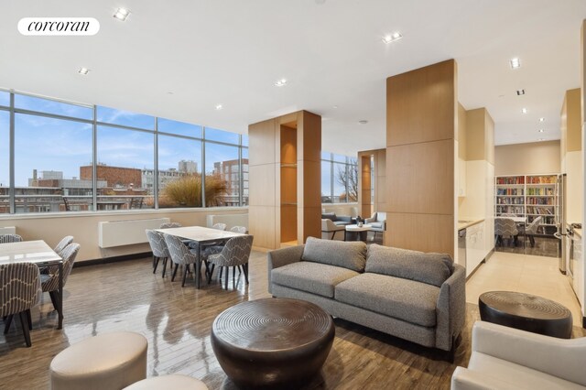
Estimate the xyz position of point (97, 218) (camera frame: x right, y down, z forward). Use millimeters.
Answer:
(-4223, 504, 6254)

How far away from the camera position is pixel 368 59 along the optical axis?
407 centimetres

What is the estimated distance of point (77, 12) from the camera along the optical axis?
307cm

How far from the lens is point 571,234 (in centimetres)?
429

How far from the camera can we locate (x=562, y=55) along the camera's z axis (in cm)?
393

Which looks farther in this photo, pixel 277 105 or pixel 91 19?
pixel 277 105

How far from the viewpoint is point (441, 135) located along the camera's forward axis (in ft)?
13.4

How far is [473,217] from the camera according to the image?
6.06 metres

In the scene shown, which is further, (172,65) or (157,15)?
(172,65)

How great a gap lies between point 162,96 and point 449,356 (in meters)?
5.96

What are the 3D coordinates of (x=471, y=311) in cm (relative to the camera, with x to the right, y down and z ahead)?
(225, 147, 365)

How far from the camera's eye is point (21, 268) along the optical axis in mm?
2672

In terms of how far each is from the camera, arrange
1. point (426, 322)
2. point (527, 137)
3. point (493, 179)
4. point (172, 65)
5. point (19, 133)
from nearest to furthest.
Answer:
1. point (426, 322)
2. point (172, 65)
3. point (19, 133)
4. point (493, 179)
5. point (527, 137)

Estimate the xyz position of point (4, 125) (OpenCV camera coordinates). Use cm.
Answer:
(-531, -127, 532)

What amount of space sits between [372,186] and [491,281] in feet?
27.7

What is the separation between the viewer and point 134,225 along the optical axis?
6574 mm

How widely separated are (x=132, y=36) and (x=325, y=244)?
357 cm

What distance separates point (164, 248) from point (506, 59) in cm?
600

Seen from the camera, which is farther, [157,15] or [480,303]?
[157,15]

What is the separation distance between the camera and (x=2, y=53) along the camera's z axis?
12.7 ft

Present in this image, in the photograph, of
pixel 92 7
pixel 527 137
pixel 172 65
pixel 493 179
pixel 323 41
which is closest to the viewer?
pixel 92 7

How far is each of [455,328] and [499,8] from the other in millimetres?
3187

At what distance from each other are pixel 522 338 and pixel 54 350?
3830 millimetres
